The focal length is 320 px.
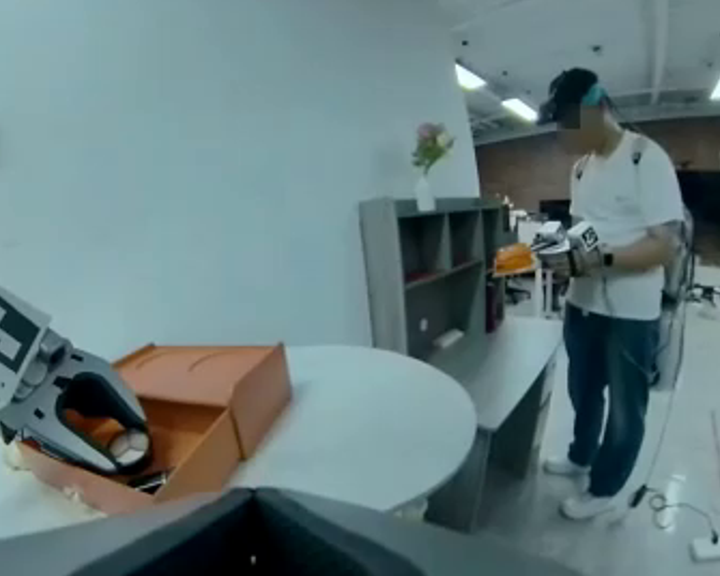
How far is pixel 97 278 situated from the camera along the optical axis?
50.2 centimetres

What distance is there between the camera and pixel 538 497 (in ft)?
4.311

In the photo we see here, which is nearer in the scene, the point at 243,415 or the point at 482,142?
the point at 243,415

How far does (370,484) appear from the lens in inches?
10.06

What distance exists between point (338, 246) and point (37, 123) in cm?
81.8

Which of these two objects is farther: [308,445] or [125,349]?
[125,349]

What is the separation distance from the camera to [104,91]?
48.7cm

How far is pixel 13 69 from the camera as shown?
342 millimetres

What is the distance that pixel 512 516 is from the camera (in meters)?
1.225

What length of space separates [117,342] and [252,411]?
445mm

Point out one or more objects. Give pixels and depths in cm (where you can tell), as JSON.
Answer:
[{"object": "box", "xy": [205, 390], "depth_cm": 30.4}, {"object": "person", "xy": [613, 299]}, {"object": "grey shelf", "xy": [433, 274], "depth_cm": 116.3}]

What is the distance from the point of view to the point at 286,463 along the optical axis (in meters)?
0.284

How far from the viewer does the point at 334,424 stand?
1.145 feet

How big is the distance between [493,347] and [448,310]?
0.246 m

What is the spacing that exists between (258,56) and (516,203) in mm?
4606

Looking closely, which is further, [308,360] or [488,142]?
[488,142]

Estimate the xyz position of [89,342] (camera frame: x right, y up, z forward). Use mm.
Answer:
(-531, -102, 488)

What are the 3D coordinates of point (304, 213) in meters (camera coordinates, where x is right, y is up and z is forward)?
(-0.147, 0.207, 0.885)
